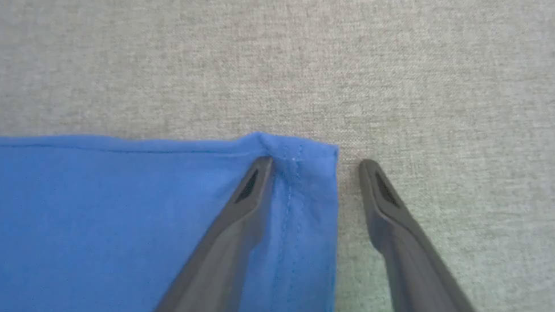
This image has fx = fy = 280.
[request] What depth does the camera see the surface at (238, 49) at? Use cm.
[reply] About 10.7 centimetres
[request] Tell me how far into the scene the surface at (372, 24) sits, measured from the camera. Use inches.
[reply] About 4.1 inches
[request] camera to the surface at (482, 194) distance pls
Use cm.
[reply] About 9.2 centimetres
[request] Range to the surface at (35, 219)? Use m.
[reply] About 0.107 metres
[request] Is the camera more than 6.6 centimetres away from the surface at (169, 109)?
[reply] Yes
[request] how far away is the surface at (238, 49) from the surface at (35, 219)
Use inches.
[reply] About 3.8 inches
